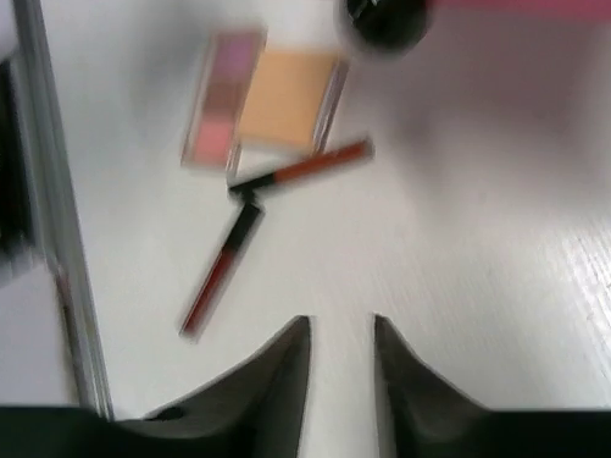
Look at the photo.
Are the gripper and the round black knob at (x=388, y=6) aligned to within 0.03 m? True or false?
False.
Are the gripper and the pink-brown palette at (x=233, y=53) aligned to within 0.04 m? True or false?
False.
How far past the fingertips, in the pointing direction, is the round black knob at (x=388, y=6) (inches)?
For the fingertips to be even with the round black knob at (x=388, y=6), the arm must advance 2.9 in.
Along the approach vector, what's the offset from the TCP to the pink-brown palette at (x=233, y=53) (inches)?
The fingertips would draw level with the pink-brown palette at (x=233, y=53) after a forward move of 10.3 in.
